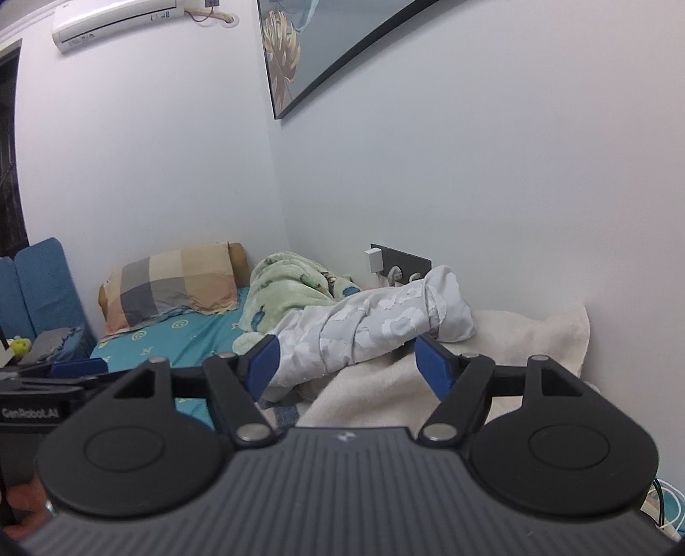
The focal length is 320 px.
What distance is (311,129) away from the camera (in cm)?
104.2

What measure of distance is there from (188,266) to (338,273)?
2.379 ft

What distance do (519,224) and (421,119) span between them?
28.2cm

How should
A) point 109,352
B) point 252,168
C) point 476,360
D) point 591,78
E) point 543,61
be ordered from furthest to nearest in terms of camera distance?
point 252,168, point 109,352, point 543,61, point 591,78, point 476,360

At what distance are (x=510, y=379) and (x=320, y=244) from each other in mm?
1174

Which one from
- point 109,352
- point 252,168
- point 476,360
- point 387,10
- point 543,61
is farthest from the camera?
point 252,168

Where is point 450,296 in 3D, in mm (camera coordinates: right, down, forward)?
(98, 29, 294)

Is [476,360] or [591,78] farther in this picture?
[591,78]

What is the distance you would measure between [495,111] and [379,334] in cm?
37.8

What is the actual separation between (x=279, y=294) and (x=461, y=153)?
1.510 ft

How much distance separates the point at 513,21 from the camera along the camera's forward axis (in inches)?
12.03

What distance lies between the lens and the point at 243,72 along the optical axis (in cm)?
141.4

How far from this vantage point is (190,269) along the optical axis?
133.1 cm

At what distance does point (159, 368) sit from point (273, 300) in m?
0.605

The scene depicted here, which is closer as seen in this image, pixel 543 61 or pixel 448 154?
pixel 543 61

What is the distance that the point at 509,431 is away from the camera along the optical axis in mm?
52

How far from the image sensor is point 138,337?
1.054 meters

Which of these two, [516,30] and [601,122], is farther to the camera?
[516,30]

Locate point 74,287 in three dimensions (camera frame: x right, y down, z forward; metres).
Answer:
(-1.477, 0.117, 1.243)

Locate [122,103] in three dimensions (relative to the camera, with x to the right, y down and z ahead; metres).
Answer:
(-1.175, -0.847, 1.180)

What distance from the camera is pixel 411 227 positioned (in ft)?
2.266

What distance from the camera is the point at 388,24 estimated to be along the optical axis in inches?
20.47

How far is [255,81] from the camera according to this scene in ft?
4.774
